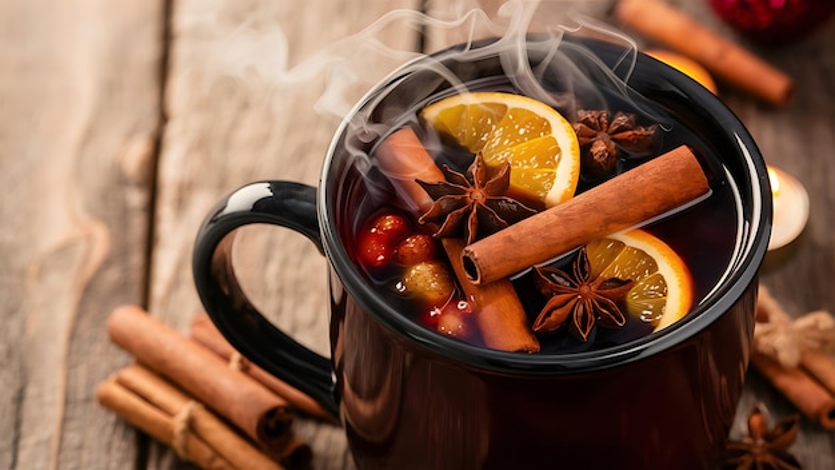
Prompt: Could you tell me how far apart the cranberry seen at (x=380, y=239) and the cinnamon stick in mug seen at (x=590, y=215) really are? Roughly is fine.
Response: around 4 cm

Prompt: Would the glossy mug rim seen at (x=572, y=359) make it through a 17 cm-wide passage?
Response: yep

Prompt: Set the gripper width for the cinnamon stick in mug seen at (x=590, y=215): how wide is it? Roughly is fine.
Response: around 1 cm

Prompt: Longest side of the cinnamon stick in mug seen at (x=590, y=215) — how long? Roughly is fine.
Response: around 5 cm

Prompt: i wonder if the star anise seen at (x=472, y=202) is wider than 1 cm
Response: yep

